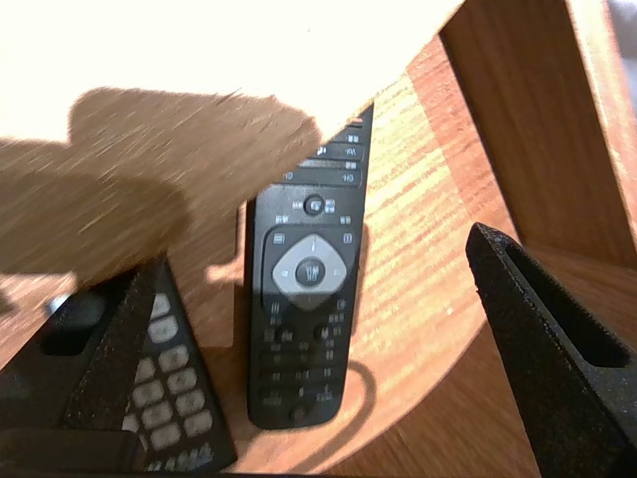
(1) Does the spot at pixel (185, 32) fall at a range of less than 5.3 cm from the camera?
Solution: No
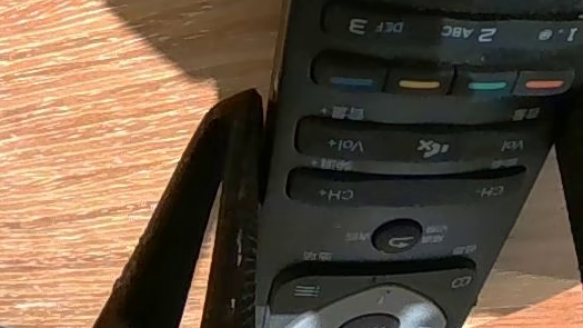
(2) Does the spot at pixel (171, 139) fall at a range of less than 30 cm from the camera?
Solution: Yes
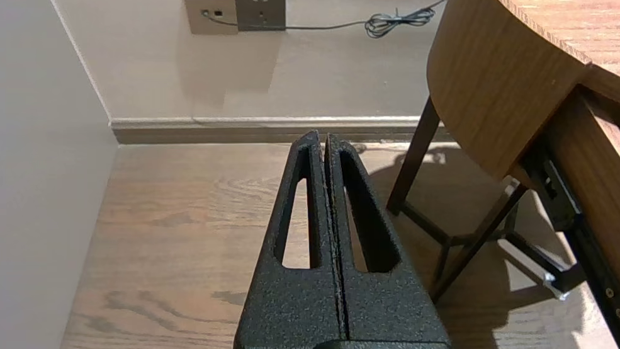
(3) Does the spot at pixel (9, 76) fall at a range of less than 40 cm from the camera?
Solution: No
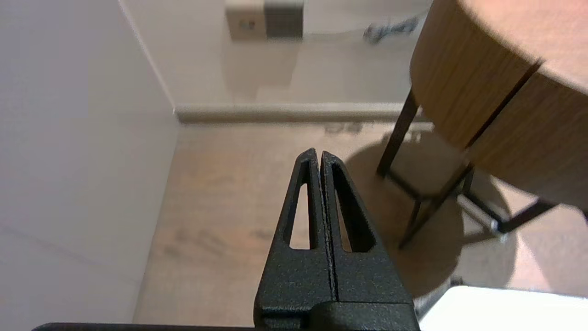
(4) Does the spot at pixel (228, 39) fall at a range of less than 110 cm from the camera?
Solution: Yes
